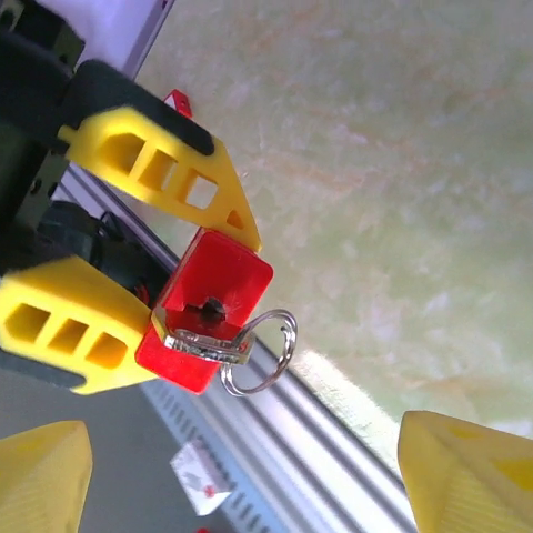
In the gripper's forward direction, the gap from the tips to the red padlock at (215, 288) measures 0.025 metres.
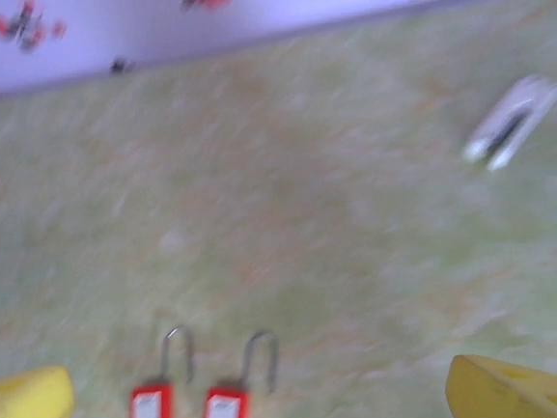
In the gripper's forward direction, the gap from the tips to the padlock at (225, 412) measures 0.178 metres.
